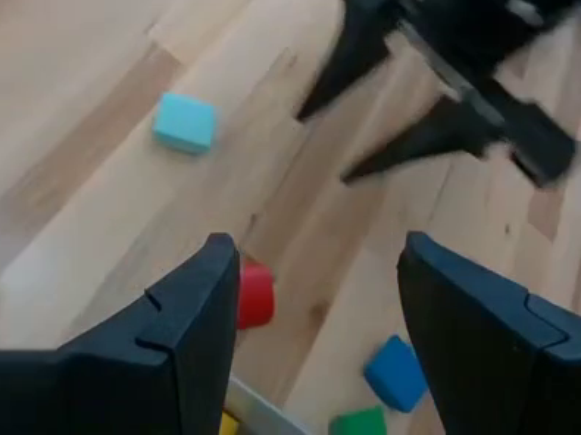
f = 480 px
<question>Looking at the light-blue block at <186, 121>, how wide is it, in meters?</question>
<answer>Approximately 0.038 m.</answer>
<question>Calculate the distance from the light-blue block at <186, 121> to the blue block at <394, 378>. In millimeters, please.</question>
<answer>Approximately 212 mm.</answer>
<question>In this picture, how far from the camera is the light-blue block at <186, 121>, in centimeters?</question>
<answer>Approximately 30.3 cm.</answer>
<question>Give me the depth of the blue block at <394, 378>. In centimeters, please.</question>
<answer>Approximately 30.4 cm.</answer>
